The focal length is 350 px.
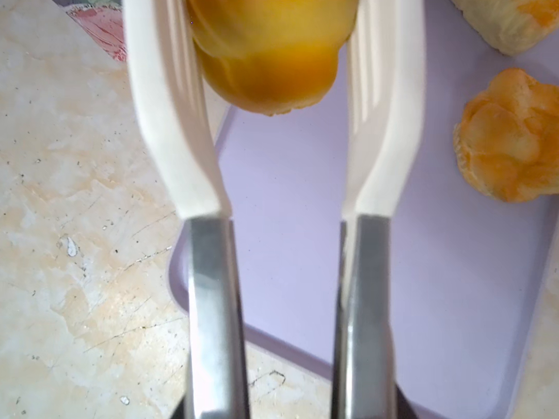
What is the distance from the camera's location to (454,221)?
0.271 m

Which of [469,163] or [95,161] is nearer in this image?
[469,163]

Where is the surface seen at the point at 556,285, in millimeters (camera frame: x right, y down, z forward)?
(208, 52, 262)

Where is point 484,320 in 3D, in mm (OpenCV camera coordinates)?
(152, 75, 263)

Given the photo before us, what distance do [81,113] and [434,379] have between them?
1.190 ft

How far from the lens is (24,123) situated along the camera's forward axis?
0.326 metres

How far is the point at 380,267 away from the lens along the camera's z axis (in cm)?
6.5

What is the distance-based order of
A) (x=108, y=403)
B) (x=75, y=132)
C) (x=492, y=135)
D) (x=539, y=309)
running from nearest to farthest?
1. (x=492, y=135)
2. (x=539, y=309)
3. (x=108, y=403)
4. (x=75, y=132)

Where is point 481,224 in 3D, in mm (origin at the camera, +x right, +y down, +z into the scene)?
(157, 10, 268)

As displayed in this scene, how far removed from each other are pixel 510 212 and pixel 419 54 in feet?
0.854

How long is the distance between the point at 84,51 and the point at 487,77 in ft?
1.201

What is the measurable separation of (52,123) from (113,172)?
78mm

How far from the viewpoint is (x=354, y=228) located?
6.5 centimetres

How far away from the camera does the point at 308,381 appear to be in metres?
0.278

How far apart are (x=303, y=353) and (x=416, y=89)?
250 mm

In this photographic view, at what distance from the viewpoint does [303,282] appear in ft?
0.924

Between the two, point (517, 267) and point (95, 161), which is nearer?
point (517, 267)

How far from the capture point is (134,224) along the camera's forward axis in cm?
30.5

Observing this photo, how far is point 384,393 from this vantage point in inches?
2.50

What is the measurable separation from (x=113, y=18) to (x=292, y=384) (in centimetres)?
29.8

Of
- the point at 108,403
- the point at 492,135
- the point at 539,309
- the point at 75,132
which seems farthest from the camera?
the point at 75,132

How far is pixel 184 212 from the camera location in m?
0.061
